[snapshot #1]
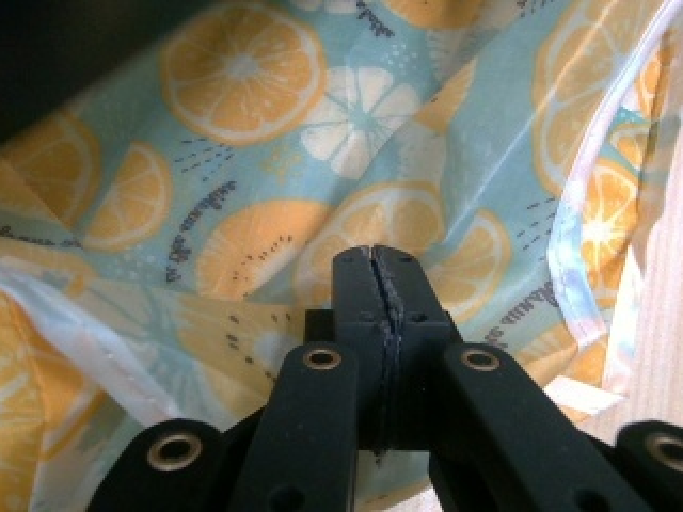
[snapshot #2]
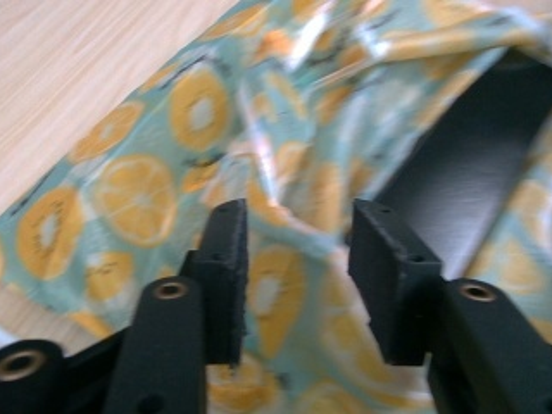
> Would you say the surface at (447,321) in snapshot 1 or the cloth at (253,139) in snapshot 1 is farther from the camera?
cloth at (253,139) in snapshot 1
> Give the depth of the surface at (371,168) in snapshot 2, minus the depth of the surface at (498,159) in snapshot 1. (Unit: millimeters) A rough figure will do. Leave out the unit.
109
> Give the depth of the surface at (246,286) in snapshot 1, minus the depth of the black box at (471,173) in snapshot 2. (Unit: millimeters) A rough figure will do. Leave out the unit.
-123
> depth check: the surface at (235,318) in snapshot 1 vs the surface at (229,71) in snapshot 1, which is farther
surface at (229,71) in snapshot 1
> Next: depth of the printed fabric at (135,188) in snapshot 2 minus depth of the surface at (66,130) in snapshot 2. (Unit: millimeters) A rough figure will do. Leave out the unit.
-56
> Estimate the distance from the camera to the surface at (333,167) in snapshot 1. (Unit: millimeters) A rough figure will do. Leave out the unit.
137
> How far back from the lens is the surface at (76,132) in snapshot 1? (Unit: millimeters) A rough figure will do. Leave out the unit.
137
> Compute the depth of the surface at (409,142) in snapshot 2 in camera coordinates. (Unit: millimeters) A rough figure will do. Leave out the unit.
242
